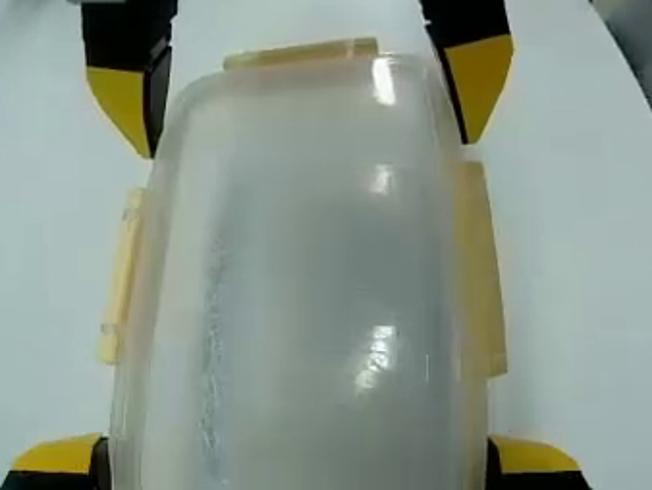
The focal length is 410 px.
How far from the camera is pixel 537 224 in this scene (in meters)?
0.176

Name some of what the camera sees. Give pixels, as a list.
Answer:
- clear plastic container (294, 305)

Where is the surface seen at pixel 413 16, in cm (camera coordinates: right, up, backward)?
(6.1, 15.7, -24.5)

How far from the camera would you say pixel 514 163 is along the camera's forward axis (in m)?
0.190

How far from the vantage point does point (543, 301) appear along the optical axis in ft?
0.530

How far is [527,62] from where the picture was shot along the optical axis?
0.216m

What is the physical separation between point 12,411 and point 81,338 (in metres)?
0.079

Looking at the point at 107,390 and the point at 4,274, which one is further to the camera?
the point at 4,274

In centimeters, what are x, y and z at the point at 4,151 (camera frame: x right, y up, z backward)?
(-28.8, 8.6, -27.7)

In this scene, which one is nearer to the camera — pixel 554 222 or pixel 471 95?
pixel 471 95

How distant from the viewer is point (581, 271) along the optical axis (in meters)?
0.163

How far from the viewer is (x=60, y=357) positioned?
189 mm

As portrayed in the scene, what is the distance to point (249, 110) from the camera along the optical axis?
0.527 feet

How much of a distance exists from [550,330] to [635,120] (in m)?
0.150

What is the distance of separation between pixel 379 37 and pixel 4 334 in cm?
31.5

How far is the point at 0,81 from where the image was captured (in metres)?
0.341

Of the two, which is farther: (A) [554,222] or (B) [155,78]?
(A) [554,222]

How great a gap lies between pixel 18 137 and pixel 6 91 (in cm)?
11.8
